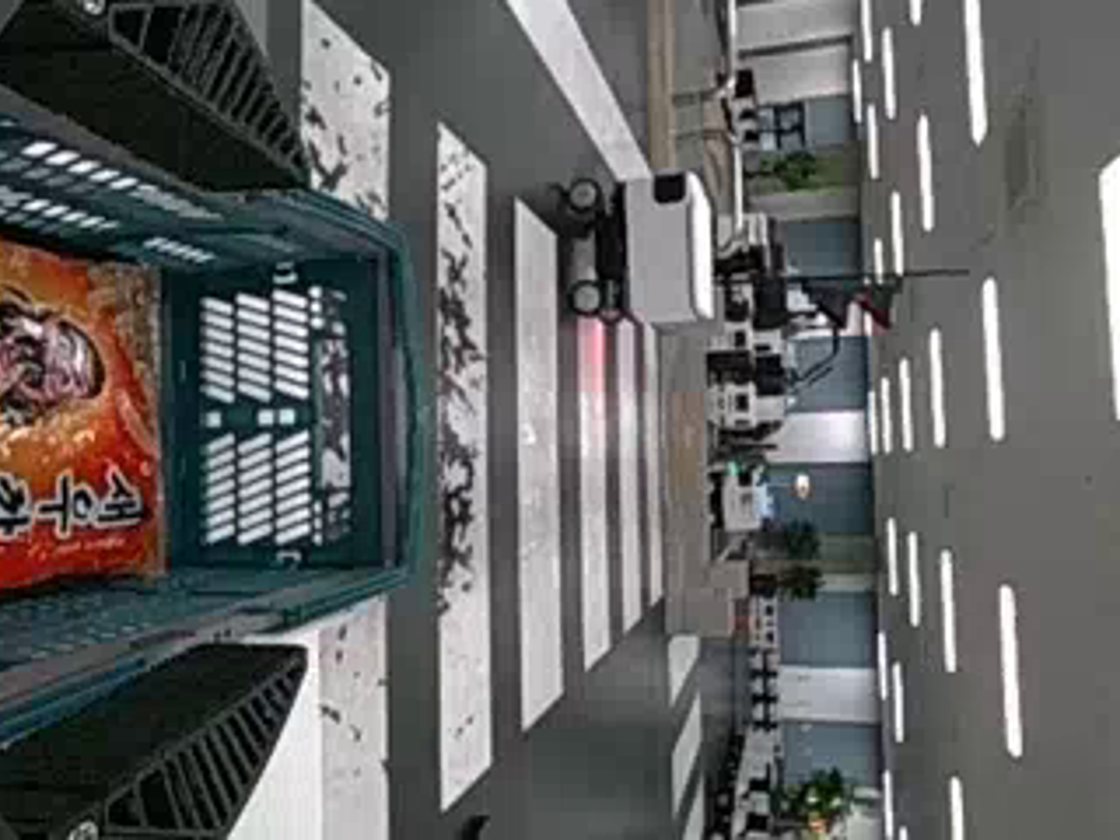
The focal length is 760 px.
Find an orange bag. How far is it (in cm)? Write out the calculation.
Pixel: (61, 411)
Endpoints: (61, 253), (61, 579)
Apparent size = 579 - 253 = 326 px
Real size ≈ 15.5 cm
Distance = focal length * real size / apparent size = 760 * 15.5 / 326 = 36.1 cm
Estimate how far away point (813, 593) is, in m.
14.171
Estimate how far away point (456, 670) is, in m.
2.536
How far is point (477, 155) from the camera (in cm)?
286.8
